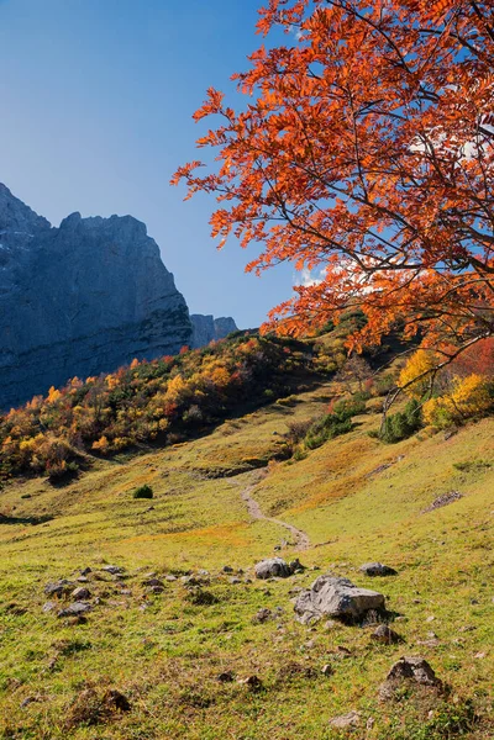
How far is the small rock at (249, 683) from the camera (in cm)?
593.4
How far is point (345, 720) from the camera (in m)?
5.051
